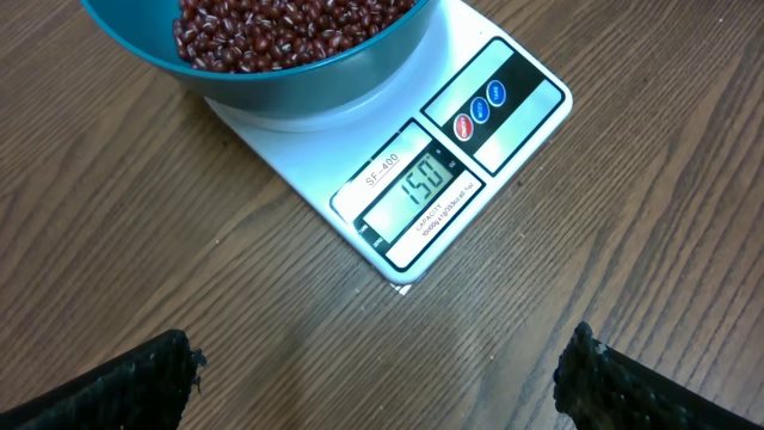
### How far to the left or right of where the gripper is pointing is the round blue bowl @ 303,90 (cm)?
I'd say 3.1 centimeters to the left.

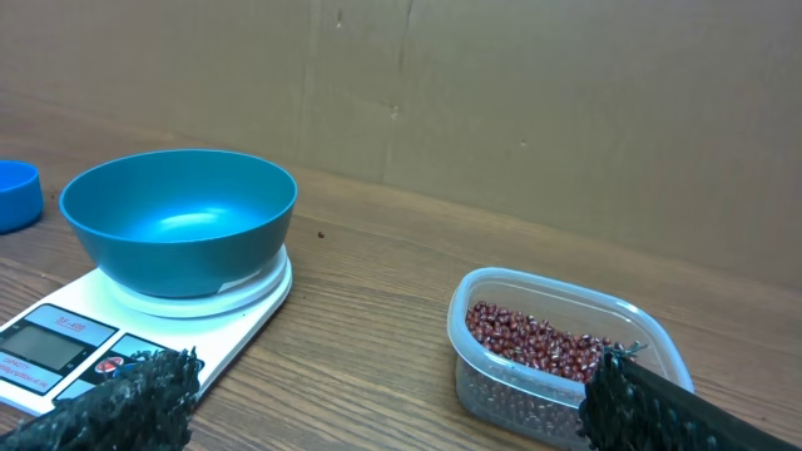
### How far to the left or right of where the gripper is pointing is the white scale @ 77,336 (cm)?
I'd say 22.5 centimeters to the left.

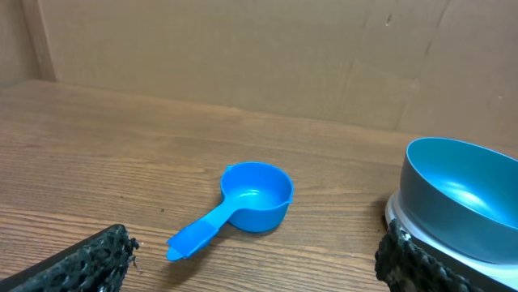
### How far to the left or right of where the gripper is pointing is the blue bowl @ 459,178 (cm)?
I'd say 27.2 centimeters to the right.

